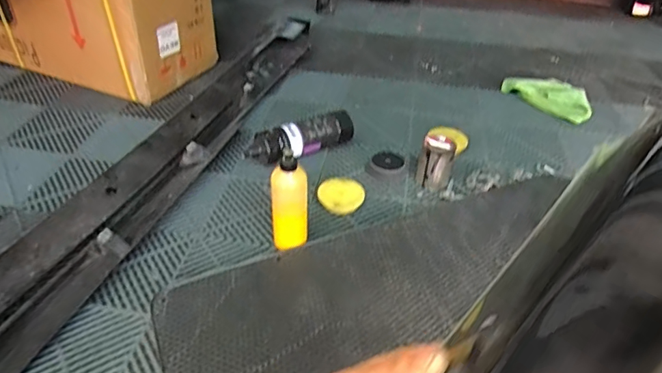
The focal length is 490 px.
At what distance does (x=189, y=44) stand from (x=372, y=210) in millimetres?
810

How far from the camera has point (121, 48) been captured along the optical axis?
1.29 meters

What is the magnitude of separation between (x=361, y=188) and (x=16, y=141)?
0.90m

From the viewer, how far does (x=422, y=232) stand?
3.169 ft

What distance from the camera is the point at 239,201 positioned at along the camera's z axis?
105.1cm

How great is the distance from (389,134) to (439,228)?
37.2 centimetres

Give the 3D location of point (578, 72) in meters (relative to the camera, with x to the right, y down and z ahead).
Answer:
(0.798, -0.369, 1.584)

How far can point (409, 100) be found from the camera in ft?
4.73

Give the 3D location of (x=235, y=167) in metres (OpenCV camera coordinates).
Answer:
(-0.224, -0.044, 1.146)

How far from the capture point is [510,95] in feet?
4.75

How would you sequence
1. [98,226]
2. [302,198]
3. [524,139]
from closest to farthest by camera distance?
[302,198] < [98,226] < [524,139]

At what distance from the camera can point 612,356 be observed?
209mm

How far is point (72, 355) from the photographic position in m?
0.76

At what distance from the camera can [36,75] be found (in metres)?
1.63

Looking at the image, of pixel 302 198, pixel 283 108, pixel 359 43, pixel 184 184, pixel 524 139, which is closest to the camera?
pixel 302 198

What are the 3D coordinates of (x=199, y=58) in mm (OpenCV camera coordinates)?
(-405, -394, 1503)

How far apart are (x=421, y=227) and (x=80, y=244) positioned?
0.65m

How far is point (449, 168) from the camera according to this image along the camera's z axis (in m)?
1.08

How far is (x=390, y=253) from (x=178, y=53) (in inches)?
36.77

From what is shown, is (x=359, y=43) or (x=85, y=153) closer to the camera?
(x=85, y=153)

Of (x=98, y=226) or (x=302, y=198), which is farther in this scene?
(x=98, y=226)

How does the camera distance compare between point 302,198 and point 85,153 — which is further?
point 85,153

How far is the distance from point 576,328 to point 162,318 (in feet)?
2.32
